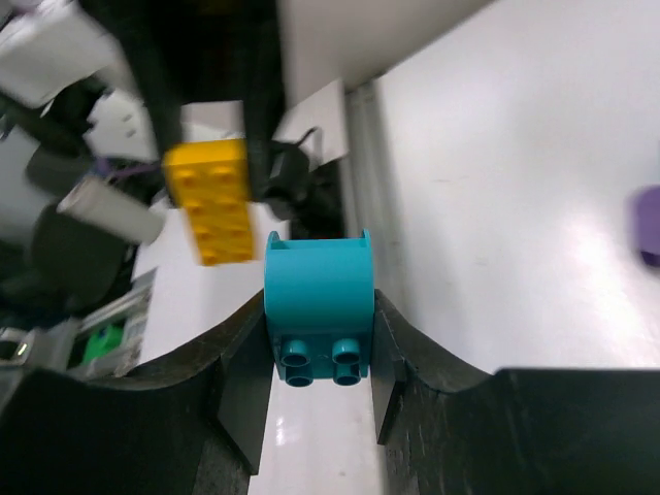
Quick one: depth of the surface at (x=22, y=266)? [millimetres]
2253 millimetres
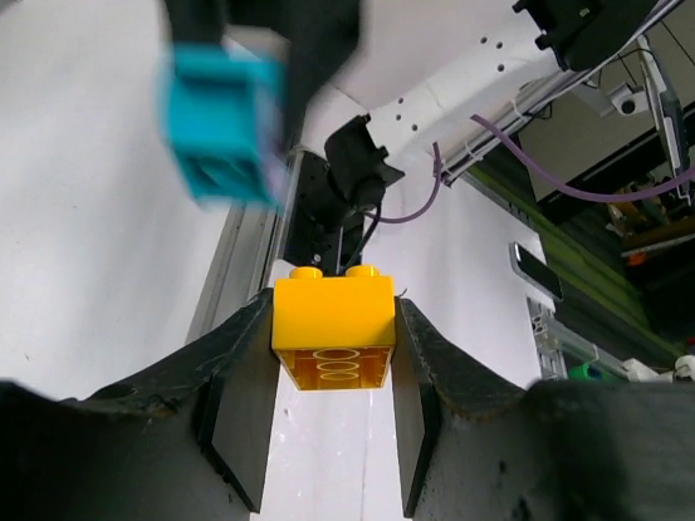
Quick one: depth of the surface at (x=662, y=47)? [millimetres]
2972 millimetres
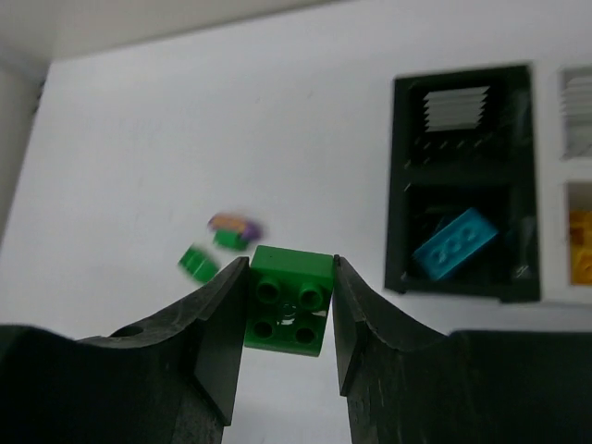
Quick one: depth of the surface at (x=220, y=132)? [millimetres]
538 millimetres
